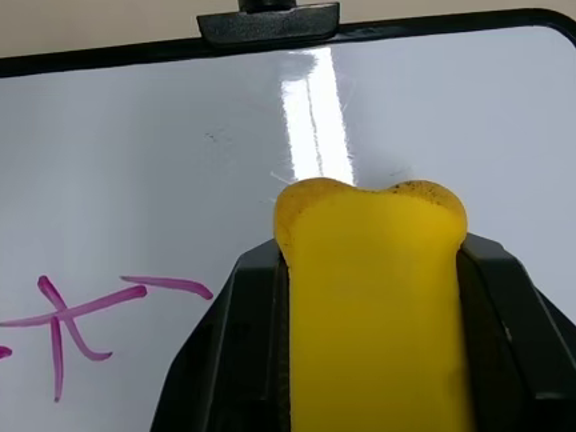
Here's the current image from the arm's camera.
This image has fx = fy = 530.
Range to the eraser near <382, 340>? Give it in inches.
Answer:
2.9
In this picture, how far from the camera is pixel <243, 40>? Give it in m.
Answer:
0.116
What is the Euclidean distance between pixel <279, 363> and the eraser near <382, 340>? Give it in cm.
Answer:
1.6
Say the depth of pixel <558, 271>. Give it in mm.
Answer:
105
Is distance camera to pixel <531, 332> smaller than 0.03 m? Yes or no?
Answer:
No
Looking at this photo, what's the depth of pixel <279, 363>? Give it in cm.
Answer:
6.7
